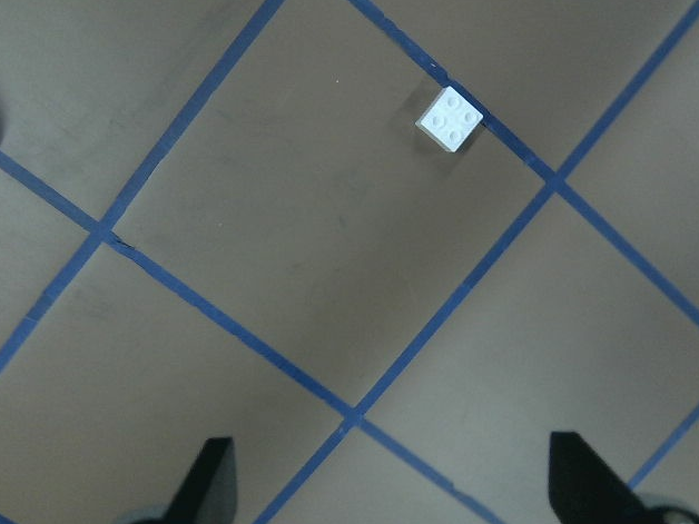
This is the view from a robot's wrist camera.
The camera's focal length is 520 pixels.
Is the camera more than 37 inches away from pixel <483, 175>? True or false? False
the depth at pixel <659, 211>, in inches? 16.0 inches
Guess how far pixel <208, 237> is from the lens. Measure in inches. 14.8 inches
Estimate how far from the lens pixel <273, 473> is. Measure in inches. 16.5 inches
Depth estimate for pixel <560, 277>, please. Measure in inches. 16.1 inches
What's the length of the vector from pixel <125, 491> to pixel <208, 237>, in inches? 8.5 inches
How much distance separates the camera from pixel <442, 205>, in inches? 15.3 inches
